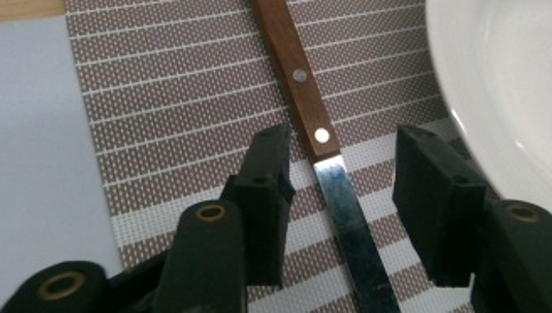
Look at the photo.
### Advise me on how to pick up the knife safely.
Grip it firmly by the handle and keep the blade pointed away from people.

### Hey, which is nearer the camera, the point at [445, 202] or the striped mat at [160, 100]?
The point at [445, 202].

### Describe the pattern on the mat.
White stripes on woven brown

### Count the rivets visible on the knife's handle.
There are two rivets visible on the handle.

